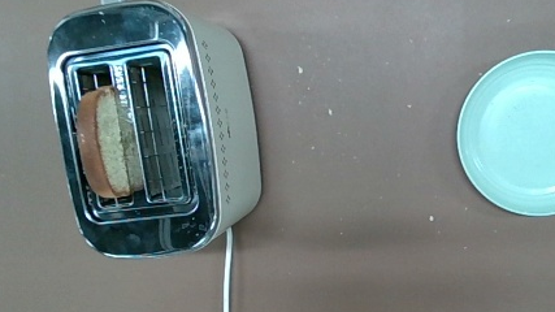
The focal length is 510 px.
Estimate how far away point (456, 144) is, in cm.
63.3
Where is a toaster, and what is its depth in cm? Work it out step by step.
Position in the image: (177, 74)
Endpoints: (133, 2), (179, 251)
Apparent span = √((179 − 133)² + (251 − 2)²) = 253 px
True span ≈ 24.1 cm
Distance = focal length × true span / apparent span = 510 × 24.1 / 253 = 48.6 cm
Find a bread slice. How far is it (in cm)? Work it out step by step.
Position in the image: (108, 146)
Endpoints: (96, 89), (118, 196)
Apparent span = √((118 − 96)² + (196 − 89)²) = 109 px
True span ≈ 9.9 cm
Distance = focal length × true span / apparent span = 510 × 9.9 / 109 = 46.3 cm
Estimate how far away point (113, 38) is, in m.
0.47
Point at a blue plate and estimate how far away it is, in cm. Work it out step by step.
Position in the image: (541, 133)
Endpoints: (542, 51), (542, 215)
Apparent span = 215 − 51 = 164 px
True span ≈ 19.8 cm
Distance = focal length × true span / apparent span = 510 × 19.8 / 164 = 61.6 cm
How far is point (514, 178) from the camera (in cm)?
62.3
